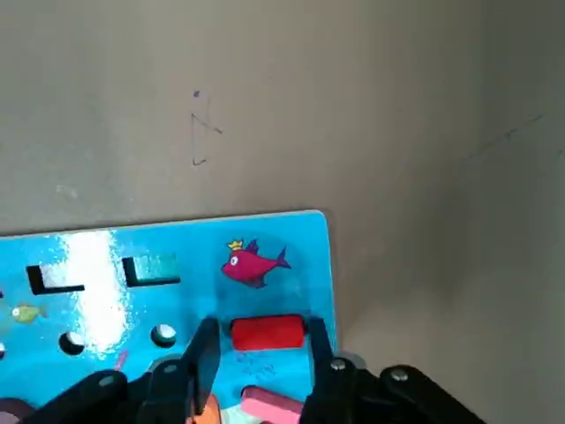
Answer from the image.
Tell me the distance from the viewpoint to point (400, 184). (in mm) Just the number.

149

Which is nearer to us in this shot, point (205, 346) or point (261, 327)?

point (205, 346)

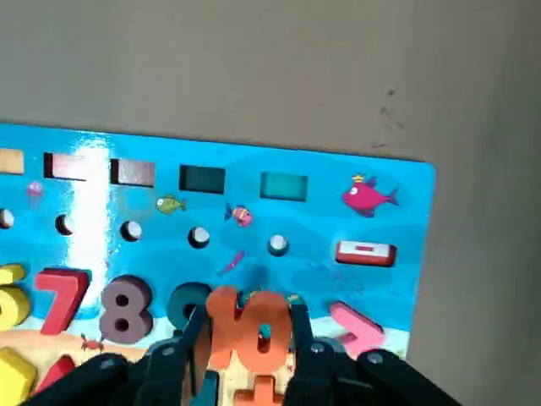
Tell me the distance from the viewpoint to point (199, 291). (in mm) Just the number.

183

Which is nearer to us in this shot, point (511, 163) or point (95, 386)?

point (95, 386)

